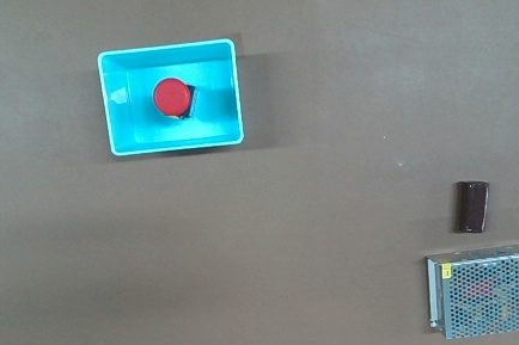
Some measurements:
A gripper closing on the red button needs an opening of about 0.038 metres.
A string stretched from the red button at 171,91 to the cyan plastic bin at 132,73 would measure 0.098 metres.
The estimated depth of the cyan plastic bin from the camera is 0.548 metres.
